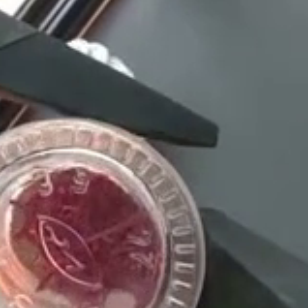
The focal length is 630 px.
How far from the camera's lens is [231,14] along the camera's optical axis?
36.8cm

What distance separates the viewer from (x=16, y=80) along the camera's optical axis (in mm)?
102

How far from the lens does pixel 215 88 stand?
13.46 inches

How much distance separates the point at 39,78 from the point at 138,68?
290 millimetres

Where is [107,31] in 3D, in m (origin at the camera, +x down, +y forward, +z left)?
(-0.084, 0.434, 0.033)

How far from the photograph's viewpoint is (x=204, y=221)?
0.327ft

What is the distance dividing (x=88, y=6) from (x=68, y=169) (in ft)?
1.203

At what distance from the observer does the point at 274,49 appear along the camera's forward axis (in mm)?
334

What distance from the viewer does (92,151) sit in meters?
0.100

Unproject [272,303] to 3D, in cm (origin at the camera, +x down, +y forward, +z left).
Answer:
(1.7, 7.9, -1.3)

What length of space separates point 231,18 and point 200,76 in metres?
0.040

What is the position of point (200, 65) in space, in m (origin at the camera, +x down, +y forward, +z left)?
(-0.049, 0.359, -0.024)

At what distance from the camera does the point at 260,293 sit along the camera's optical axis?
81 millimetres

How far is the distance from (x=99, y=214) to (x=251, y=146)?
0.701 ft

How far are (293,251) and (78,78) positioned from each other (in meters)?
0.180

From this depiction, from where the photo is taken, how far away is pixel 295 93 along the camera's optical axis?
31.1 cm

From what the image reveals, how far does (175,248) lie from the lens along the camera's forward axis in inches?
3.96
